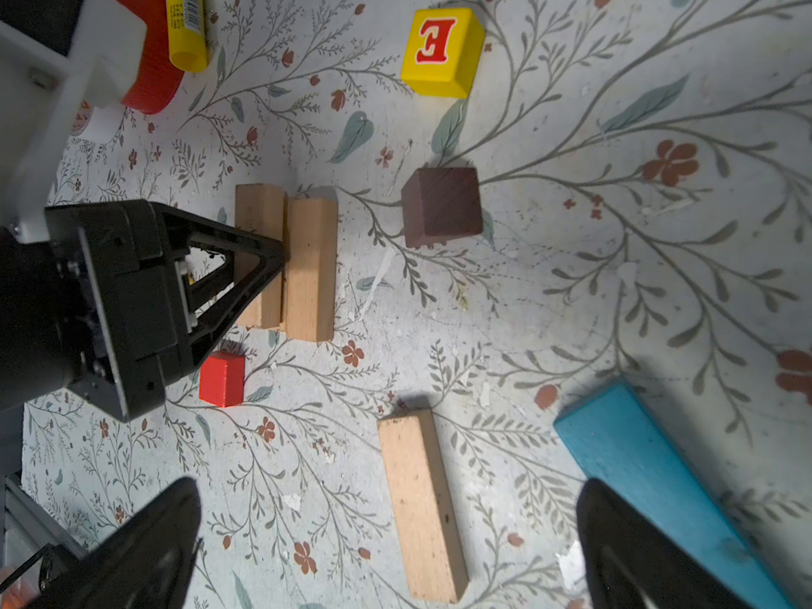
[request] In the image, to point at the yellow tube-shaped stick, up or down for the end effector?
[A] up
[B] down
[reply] [A]
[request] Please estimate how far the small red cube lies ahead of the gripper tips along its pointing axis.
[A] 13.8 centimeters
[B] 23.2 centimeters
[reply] [A]
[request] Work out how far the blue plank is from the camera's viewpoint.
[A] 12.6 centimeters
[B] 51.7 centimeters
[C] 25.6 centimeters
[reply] [A]
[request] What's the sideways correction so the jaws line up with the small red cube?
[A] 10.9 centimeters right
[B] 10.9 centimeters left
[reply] [B]
